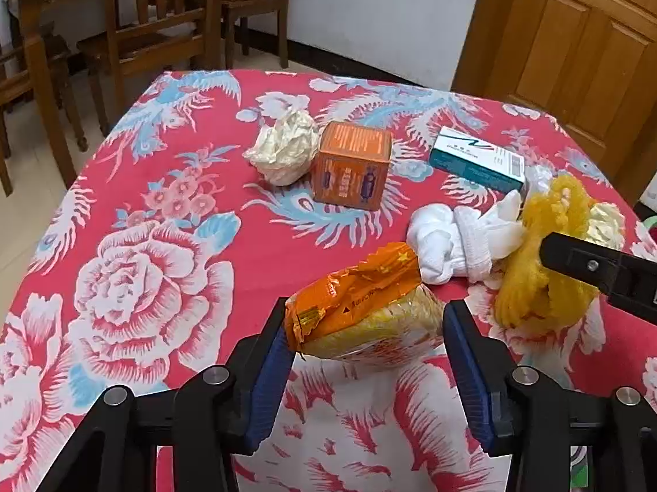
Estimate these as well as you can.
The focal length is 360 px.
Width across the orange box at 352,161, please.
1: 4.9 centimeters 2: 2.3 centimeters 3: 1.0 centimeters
1: 4.9 centimeters
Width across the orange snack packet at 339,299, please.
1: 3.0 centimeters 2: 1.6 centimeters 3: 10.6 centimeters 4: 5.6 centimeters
2: 1.6 centimeters
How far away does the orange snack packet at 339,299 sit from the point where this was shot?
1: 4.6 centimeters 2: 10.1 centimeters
2: 10.1 centimeters
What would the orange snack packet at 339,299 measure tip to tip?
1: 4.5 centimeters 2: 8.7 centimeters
1: 4.5 centimeters
